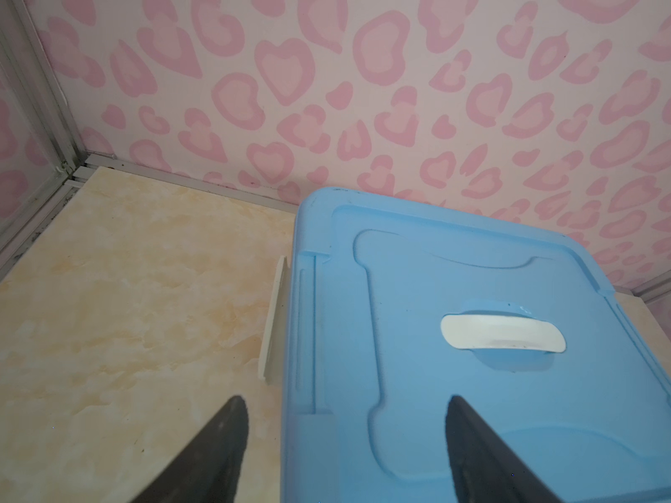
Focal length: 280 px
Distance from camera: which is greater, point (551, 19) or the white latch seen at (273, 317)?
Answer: point (551, 19)
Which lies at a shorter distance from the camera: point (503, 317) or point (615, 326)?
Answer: point (503, 317)
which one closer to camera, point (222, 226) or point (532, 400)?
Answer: point (532, 400)
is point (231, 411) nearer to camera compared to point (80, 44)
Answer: yes
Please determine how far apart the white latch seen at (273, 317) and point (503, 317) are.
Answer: 7.4 in
